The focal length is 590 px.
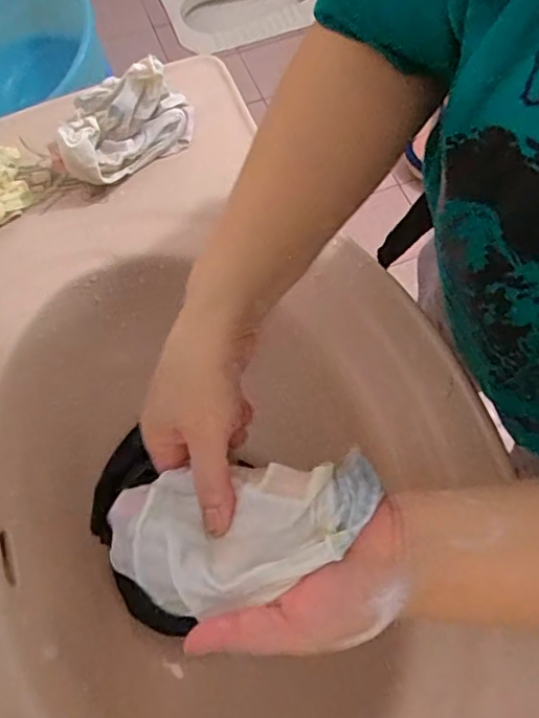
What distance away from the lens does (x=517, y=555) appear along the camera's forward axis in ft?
1.015

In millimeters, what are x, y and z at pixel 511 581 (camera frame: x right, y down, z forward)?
(114, 103, 309)

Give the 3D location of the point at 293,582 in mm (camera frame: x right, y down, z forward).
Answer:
(10, 110, 316)

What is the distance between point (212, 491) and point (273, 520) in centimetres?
3.7

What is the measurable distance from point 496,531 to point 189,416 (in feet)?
0.549

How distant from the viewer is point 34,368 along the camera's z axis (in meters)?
0.492

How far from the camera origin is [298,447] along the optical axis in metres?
0.483

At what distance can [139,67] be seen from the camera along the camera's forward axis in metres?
0.474

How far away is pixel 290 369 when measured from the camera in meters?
0.484

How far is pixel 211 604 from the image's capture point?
0.328 m

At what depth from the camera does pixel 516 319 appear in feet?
1.066

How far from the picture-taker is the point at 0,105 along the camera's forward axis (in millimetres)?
1116

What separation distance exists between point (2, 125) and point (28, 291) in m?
0.186

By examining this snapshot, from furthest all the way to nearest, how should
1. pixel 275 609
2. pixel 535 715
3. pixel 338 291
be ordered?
pixel 338 291 → pixel 535 715 → pixel 275 609

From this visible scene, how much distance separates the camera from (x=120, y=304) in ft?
1.710

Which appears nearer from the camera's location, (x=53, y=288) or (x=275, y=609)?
(x=275, y=609)

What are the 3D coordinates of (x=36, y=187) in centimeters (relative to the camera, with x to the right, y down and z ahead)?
(-21.4, -15.7, 50.9)

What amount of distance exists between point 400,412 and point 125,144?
12.71 inches

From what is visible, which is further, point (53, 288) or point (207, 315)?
point (53, 288)

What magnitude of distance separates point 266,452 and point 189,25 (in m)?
1.491

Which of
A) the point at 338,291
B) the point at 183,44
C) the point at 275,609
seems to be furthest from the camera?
the point at 183,44

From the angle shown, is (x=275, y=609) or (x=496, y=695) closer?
(x=275, y=609)

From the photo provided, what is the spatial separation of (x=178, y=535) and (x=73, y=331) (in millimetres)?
241
